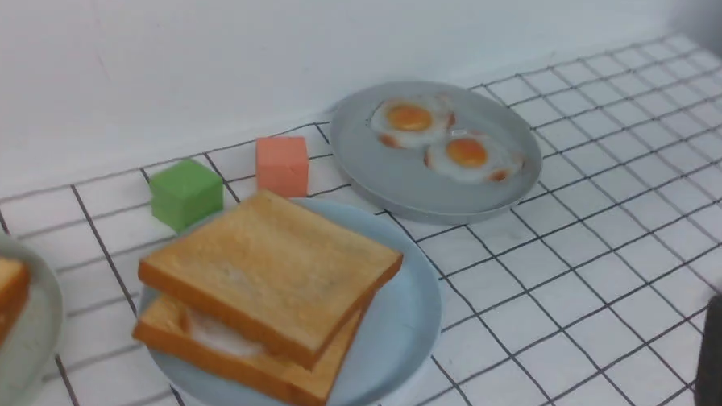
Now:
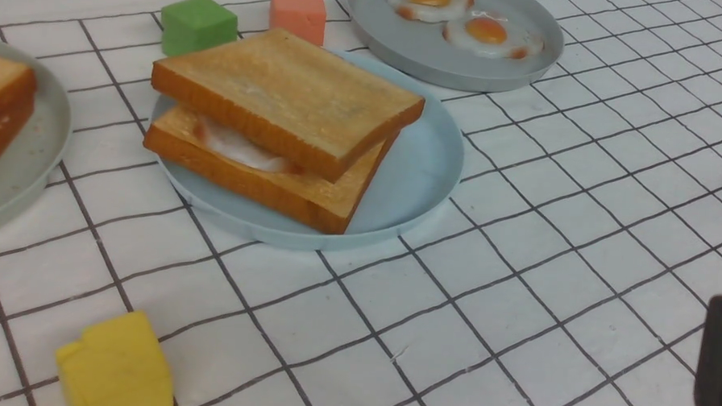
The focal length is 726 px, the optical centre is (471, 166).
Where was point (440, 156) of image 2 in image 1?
[419, 309]
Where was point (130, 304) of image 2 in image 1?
out of view
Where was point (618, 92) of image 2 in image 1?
[597, 208]
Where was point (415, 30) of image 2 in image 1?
[397, 157]
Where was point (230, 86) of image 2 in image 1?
[212, 277]
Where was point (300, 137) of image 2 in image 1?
[279, 329]
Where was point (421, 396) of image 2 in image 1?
out of view
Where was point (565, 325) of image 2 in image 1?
out of view
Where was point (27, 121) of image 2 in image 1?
[22, 313]
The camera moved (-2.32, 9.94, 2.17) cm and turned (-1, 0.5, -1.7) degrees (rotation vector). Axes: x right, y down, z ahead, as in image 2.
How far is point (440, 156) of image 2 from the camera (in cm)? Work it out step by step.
Same point in image 1: (419, 309)
Lens distortion: small
With the camera's turn undone = (419, 309) rotated by (1, -0.5, 1.7) degrees = (409, 294)
Parallax in y = 294 - 156 = 138 px
Pixels from centre = 294 - 166 = 128 px
Depth = (focal length * move down - pixels from centre * move ahead) / parallax = (726 * 9.94 - 128 * 2.17) / 138 = (7216.44 - 277.76) / 138 = 6938.68 / 138 = 50.3 cm
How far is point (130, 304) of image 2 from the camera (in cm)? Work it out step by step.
Same point in image 1: out of view, so can't triangulate
Depth ~ 36.1 cm
